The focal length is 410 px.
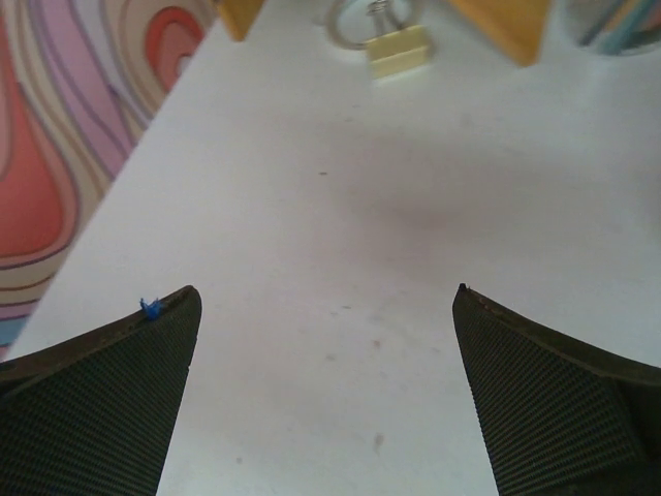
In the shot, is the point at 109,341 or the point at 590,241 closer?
the point at 109,341

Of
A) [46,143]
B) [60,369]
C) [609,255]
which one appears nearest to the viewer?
[60,369]

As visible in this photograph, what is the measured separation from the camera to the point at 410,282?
296 mm

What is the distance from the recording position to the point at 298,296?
31.2 centimetres

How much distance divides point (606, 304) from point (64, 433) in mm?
295

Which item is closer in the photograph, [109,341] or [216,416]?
[109,341]

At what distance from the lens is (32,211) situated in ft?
1.33

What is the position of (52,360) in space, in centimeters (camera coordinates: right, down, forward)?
(-5.8, 2.3, 8.4)

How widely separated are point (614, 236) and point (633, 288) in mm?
38

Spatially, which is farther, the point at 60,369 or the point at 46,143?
the point at 46,143

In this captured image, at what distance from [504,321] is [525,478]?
38mm

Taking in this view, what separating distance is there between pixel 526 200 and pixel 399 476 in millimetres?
210

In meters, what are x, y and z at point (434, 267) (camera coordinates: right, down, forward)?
(0.075, 0.014, 0.296)

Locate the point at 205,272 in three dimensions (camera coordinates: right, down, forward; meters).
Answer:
(-0.105, 0.021, 0.339)

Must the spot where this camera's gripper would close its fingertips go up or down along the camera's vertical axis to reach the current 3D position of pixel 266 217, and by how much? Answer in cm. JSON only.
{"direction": "up", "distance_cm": 4.3}

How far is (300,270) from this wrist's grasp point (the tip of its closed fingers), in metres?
0.17

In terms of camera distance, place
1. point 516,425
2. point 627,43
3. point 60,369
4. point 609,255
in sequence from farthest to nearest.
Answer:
point 627,43, point 609,255, point 516,425, point 60,369

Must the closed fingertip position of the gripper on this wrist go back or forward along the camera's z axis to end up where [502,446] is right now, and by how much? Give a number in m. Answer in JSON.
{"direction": "back", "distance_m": 0.040}

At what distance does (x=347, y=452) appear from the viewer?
0.863ft

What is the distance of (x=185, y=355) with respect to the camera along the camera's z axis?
13.5 centimetres

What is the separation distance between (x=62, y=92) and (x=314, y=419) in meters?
0.39

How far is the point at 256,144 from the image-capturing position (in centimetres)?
37.8

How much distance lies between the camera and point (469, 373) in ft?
0.44

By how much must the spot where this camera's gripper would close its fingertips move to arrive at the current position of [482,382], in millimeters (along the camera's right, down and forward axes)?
(48, 23, -27)

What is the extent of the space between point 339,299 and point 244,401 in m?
0.10

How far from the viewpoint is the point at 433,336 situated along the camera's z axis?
27.8 centimetres

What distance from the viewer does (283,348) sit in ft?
0.98
